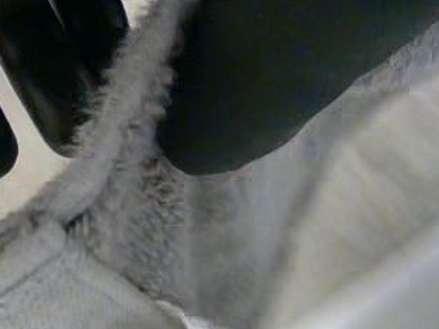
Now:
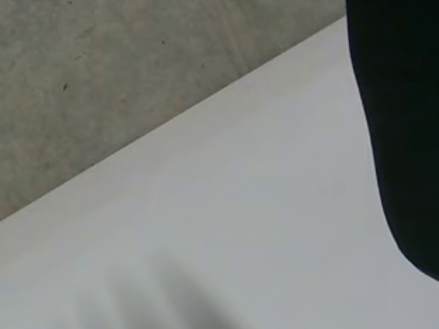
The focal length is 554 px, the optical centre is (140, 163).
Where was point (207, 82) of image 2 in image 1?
[365, 263]
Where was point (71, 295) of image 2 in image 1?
out of view
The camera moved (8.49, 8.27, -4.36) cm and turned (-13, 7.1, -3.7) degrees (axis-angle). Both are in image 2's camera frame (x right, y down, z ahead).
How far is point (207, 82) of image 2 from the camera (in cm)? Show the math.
Match in image 1: (365, 263)
Lens distortion: small
With the camera's turn undone = (365, 263) rotated by (13, -7.1, 3.7) degrees = (283, 146)
Parallax in x = 283 − 207 = 76 px
Pixels from centre = 283 − 140 = 143 px
Depth = (focal length × move right − pixels from centre × move ahead) / parallax = (554 × 8.49 − 143 × (-4.36)) / 76 = (4703.46 − (-623.48)) / 76 = 5326.94 / 76 = 70.1 cm
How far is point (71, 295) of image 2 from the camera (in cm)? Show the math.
Match in image 1: out of view, so can't triangulate
Depth by eye ≈ 38.1 cm
